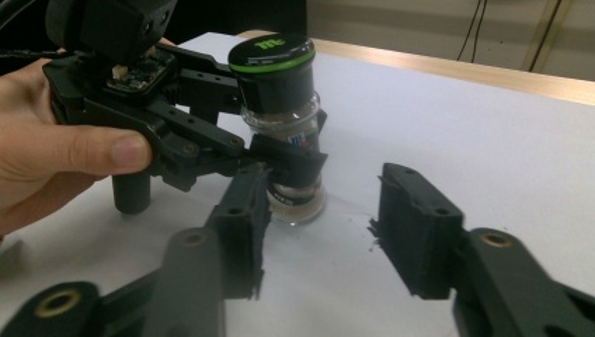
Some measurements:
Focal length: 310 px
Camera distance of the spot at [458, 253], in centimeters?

About 7.1 centimeters.

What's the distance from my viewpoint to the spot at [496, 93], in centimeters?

About 29.4 centimeters.

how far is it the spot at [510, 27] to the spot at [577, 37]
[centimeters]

About 20.2 centimeters.

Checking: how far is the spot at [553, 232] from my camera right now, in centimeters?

About 17.3 centimeters.

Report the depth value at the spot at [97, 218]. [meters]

About 0.219 meters.

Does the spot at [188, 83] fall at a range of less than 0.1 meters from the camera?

No.

